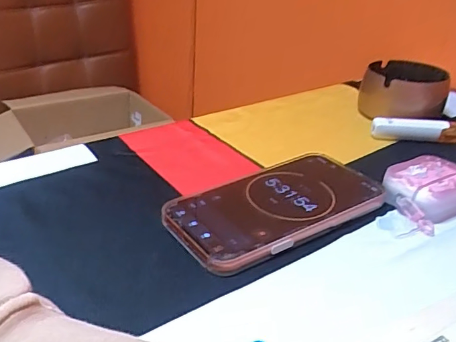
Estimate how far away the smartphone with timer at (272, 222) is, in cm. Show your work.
Edges: (180, 244), (372, 179)
Physical size: about 15.4 cm
Size in pixels = sqrt((372 - 180)^2 + (244 - 179)^2) = 203 px
Focal length: about 480 px
Depth = focal length * physical size / size in pixels = 480 * 15.4 / 203 = 36.4 cm
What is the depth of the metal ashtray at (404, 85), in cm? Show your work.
Edges: (358, 88), (450, 88)
Physical size: about 10.0 cm
Size in pixels = 450 - 358 = 92 px
Depth = focal length * physical size / size in pixels = 480 * 10.0 / 92 = 52.2 cm
